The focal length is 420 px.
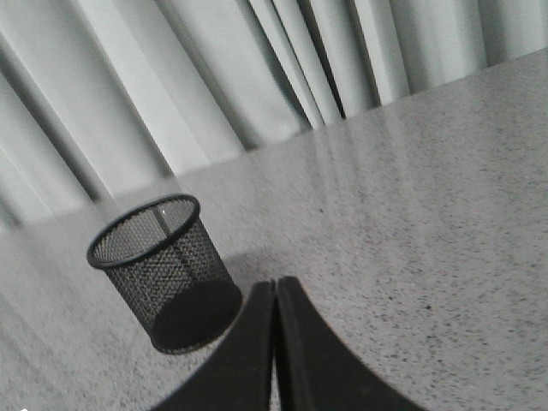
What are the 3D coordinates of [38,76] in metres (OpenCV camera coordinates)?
(-0.349, -0.176, 0.620)

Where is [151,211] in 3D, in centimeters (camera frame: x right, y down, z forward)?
(-10.9, 1.3, 36.1)

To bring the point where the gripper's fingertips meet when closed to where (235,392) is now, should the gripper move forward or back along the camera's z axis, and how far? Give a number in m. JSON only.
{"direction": "back", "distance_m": 0.053}

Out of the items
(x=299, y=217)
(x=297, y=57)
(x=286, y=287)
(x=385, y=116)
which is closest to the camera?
(x=286, y=287)

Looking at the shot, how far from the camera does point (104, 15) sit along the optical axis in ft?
1.947

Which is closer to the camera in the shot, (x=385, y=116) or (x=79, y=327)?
(x=79, y=327)

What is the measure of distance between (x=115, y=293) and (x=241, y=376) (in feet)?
1.367

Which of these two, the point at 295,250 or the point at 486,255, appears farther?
the point at 295,250

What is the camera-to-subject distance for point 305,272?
36.2 cm

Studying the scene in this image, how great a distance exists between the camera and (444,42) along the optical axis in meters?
0.640

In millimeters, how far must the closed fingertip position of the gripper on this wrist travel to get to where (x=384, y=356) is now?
174

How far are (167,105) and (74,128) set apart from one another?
0.503ft

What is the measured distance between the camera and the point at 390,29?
24.78 inches

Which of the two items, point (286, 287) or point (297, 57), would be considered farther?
point (297, 57)

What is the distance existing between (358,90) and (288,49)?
0.431ft

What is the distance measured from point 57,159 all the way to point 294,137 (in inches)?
15.65

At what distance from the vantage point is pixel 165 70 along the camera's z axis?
0.619 m

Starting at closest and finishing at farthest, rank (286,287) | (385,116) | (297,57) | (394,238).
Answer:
(286,287) < (394,238) < (385,116) < (297,57)

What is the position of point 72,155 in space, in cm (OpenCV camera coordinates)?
(-34.7, -7.0, 71.5)

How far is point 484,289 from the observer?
0.280 metres

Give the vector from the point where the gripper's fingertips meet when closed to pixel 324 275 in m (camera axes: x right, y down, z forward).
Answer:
(0.039, 0.034, 0.233)

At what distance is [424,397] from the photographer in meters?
0.232

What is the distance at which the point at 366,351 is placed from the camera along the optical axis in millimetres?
271

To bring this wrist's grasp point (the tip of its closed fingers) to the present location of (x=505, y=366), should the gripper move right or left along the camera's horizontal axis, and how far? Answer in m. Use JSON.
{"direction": "right", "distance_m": 0.124}

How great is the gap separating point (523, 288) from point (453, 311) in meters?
0.046

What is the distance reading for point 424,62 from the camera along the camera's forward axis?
2.165 feet

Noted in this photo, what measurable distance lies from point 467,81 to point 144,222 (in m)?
0.497
